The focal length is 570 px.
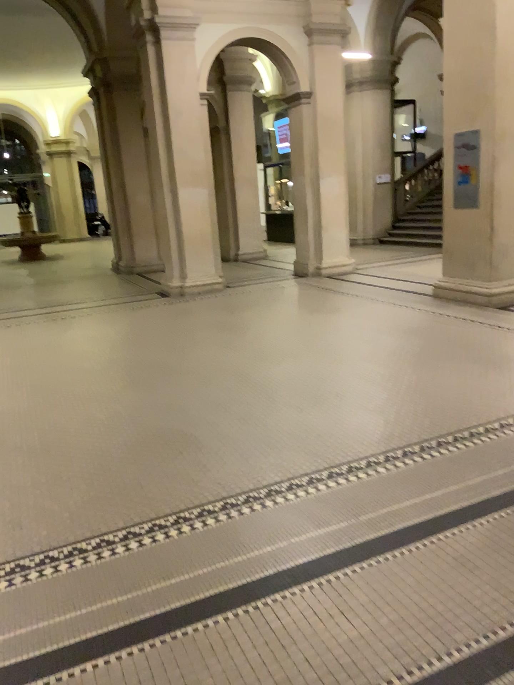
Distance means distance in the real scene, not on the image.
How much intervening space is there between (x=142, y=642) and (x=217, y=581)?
398 millimetres

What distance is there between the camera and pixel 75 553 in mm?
2566

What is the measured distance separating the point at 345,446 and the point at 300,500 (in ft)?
2.20

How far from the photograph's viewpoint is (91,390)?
15.8 feet

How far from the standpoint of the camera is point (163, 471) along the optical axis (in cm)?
331

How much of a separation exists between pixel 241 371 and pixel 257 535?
2.46m

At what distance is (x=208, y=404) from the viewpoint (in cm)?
432

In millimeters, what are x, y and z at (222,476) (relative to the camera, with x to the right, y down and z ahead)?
(-190, 799, 3207)

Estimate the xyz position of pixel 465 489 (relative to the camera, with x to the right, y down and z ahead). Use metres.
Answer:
(1.06, 0.78, 2.86)

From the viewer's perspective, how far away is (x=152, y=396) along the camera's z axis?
4.57 meters

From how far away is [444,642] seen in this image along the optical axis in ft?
6.31

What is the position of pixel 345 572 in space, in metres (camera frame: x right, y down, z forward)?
(0.37, 0.97, 2.32)

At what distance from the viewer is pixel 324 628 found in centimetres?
203

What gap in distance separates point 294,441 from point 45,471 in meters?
1.53

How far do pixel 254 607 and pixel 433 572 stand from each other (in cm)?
73

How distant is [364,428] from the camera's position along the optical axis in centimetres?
369

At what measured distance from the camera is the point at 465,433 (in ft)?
11.4

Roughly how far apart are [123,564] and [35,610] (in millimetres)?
388
